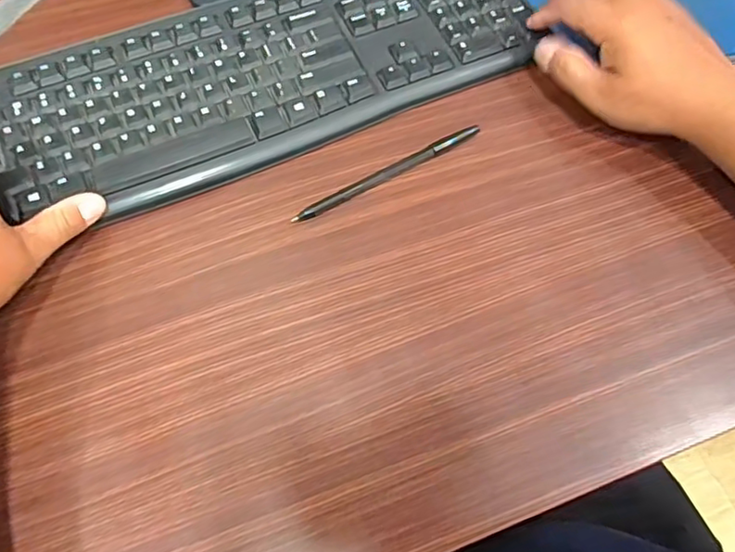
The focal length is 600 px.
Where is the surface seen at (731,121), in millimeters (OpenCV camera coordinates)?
(228, -97, 376)

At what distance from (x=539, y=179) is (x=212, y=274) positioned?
0.775 feet

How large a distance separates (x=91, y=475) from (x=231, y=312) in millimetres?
119

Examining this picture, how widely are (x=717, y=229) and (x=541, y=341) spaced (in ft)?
0.506

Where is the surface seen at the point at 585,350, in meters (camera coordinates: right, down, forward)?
(0.132, 0.045, 0.368)

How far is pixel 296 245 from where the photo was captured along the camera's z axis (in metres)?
0.396

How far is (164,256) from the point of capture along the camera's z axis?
0.389 m

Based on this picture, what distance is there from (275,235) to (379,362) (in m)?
0.111

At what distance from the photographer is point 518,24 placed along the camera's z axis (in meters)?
0.461

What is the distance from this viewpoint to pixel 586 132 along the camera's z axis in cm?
44.0

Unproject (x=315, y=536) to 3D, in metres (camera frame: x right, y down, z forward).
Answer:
(-0.028, 0.138, 0.323)

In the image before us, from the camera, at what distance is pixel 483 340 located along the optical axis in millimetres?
371

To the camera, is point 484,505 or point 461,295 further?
point 461,295

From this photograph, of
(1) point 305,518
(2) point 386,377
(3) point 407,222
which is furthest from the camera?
(3) point 407,222

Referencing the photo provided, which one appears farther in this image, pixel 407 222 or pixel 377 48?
pixel 377 48

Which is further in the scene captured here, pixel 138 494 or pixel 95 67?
pixel 95 67

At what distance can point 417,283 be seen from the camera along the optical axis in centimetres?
38.4

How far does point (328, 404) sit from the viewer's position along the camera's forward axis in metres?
0.353

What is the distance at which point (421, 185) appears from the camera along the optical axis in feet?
1.350

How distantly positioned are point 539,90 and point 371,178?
0.515 feet

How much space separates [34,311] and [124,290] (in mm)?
55

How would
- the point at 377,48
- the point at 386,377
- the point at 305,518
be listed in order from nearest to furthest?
1. the point at 305,518
2. the point at 386,377
3. the point at 377,48

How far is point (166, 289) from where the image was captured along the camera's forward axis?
37.7cm
